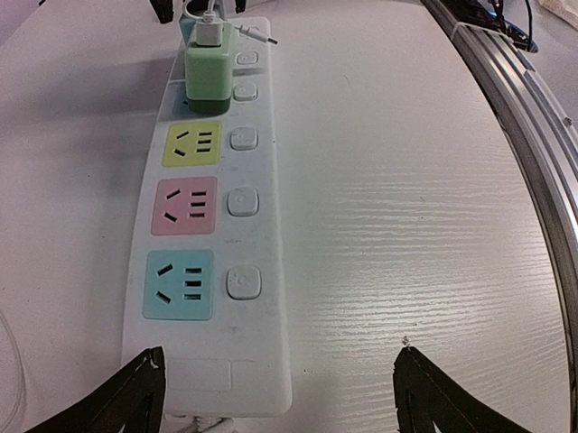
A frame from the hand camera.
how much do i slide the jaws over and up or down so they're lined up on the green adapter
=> Left 3.8 cm, up 9.5 cm
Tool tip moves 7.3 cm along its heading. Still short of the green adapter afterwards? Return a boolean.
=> True
